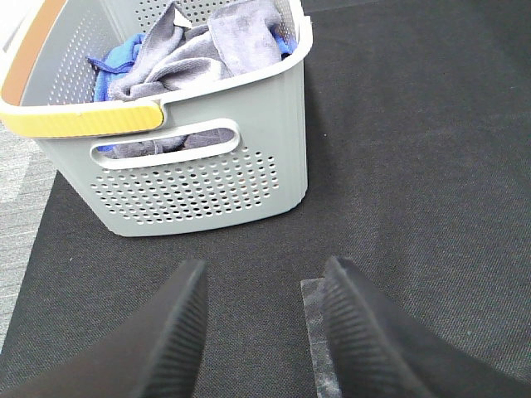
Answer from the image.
Prompt: Left or right of the gripper: the grey perforated plastic basket seen at (x=207, y=191)?
Response: In this image, the grey perforated plastic basket seen at (x=207, y=191) sits on the gripper's left.

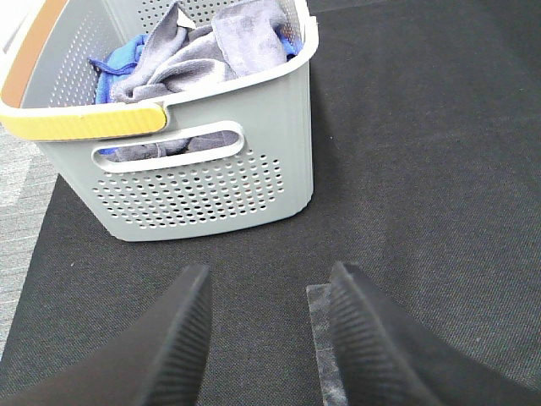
Prompt: Left or right of the gripper: the yellow handle seen at (x=85, y=123)?
Response: In this image, the yellow handle seen at (x=85, y=123) sits on the gripper's left.

